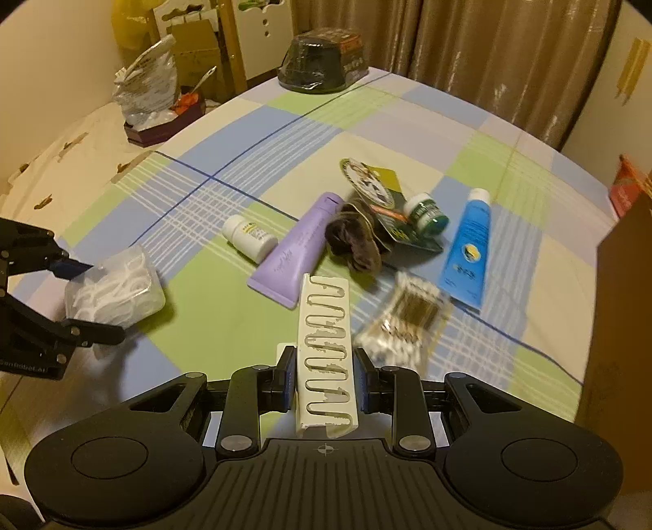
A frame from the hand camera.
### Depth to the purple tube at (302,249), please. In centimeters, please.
Around 24.2 centimeters

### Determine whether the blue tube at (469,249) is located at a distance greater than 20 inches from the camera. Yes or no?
No

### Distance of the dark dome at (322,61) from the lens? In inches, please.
Around 15.3 inches

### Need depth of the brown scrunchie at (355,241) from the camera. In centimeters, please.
Around 21.6 centimeters

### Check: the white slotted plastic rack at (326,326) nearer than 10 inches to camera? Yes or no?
Yes

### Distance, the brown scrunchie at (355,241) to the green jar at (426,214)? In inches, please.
Around 3.0 inches

